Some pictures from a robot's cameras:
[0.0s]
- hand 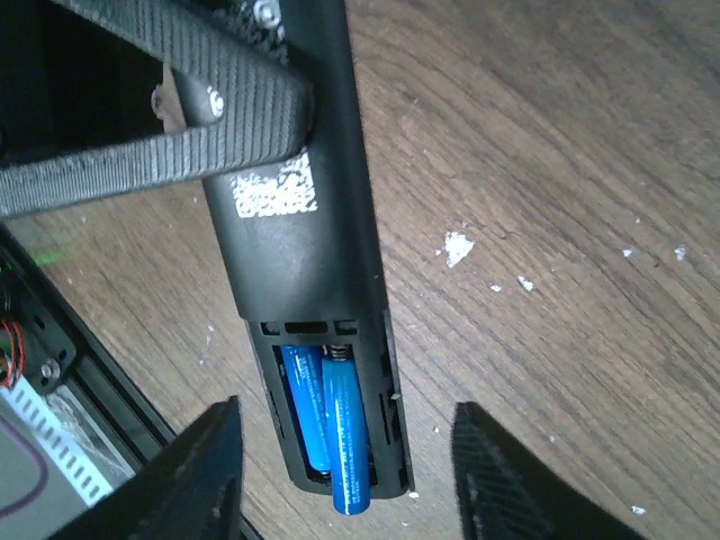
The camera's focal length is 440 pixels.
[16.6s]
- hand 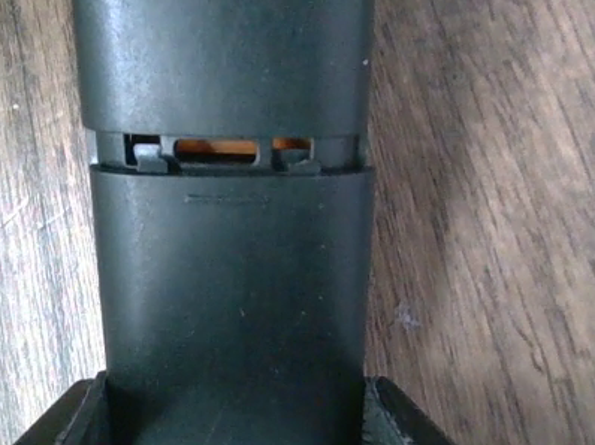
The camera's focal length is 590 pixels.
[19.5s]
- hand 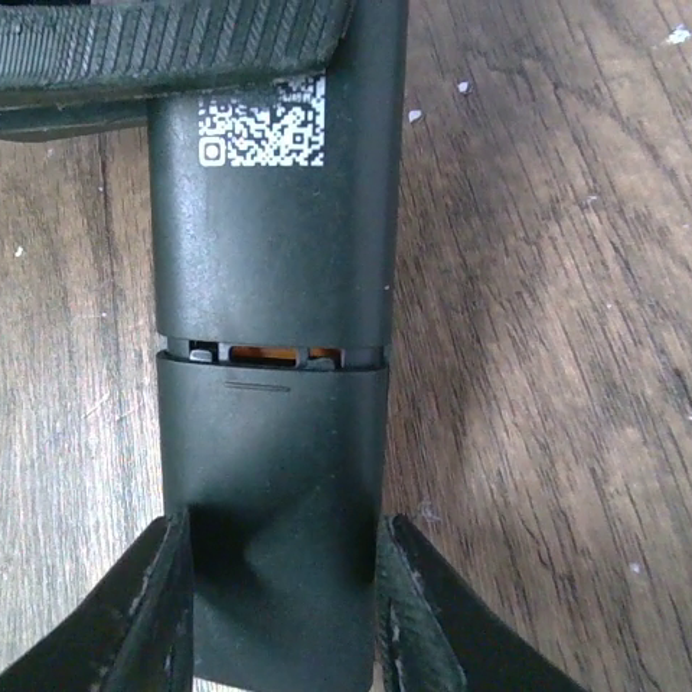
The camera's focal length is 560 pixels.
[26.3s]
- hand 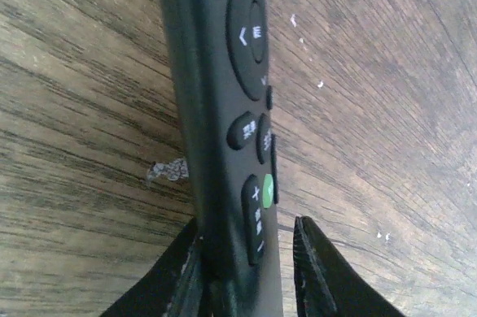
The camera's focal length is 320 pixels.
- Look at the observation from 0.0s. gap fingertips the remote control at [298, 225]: 0.046 metres.
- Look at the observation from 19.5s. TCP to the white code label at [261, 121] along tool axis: 0.014 metres.
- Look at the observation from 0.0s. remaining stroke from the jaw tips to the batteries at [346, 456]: 0.011 metres.
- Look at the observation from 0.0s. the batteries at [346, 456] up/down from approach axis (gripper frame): Down by 0.021 metres.
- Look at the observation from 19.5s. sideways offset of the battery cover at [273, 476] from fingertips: Left by 0.006 metres.
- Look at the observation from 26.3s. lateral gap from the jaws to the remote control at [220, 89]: Left by 0.009 metres.
